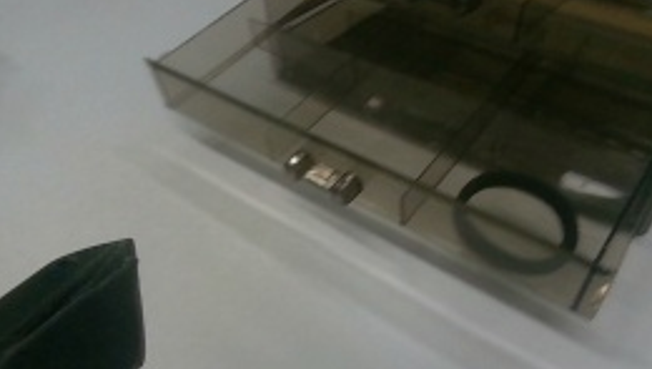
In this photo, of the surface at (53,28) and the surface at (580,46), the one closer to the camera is the surface at (580,46).
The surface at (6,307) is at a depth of 7 centimeters.
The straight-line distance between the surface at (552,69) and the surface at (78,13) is 36 centimeters.
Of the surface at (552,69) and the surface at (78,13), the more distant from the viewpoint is the surface at (78,13).
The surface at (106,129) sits 33 centimeters from the camera.
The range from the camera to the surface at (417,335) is 21 centimeters.
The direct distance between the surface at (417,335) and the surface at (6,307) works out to 17 centimeters.
